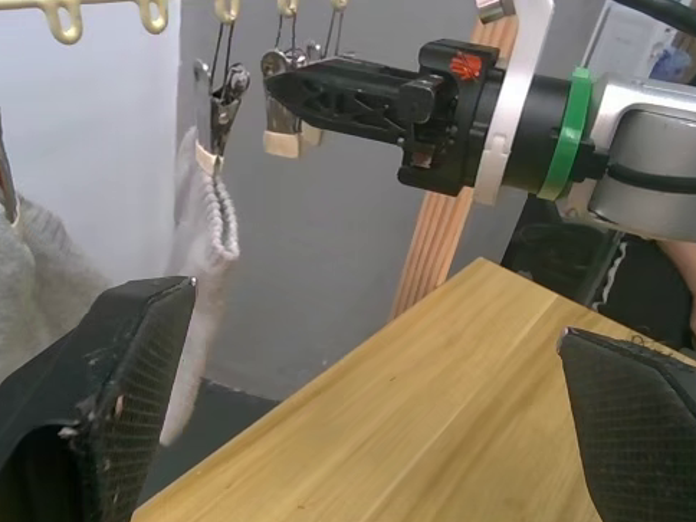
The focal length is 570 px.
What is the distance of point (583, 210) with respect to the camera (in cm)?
24.5

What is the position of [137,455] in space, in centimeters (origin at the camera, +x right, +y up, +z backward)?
(-2.8, -2.6, -7.3)

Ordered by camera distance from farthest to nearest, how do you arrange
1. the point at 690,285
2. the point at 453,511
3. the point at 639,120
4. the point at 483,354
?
the point at 690,285, the point at 483,354, the point at 453,511, the point at 639,120

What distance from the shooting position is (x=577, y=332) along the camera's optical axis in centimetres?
10.4

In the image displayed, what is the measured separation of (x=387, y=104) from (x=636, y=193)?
0.347 feet

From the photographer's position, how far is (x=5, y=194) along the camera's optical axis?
16.9cm

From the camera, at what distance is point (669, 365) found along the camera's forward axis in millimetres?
80

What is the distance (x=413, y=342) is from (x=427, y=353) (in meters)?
0.018

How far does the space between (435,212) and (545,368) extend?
17.6 cm

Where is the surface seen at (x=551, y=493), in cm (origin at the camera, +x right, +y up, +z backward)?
(13.3, -15.3, -36.3)

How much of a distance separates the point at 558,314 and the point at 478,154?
1.200 ft

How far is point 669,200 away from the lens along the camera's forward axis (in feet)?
0.740

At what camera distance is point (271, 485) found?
0.350 meters

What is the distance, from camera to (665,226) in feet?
0.754

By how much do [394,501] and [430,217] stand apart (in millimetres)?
284

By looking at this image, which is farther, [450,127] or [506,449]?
[506,449]

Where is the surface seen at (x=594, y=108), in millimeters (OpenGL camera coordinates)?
(98, 60, -228)

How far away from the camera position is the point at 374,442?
0.392 metres

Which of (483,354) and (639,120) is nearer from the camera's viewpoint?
(639,120)

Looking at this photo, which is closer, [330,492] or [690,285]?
[330,492]

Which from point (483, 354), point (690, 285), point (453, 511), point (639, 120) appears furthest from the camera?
point (690, 285)

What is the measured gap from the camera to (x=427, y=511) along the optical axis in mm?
347
